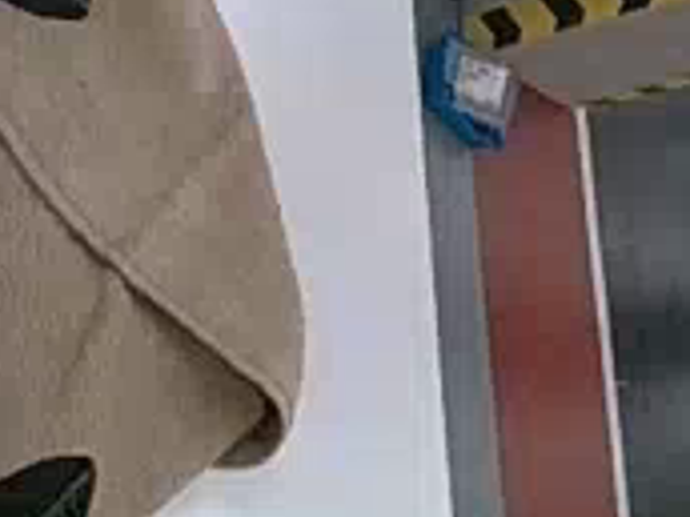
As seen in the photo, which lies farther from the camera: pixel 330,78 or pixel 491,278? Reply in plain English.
For pixel 330,78 versus pixel 491,278, the deeper object is pixel 491,278.

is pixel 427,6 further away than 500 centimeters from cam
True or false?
False.

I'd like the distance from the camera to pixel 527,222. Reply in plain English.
Measured from the camera, pixel 527,222 is 265 centimeters away.

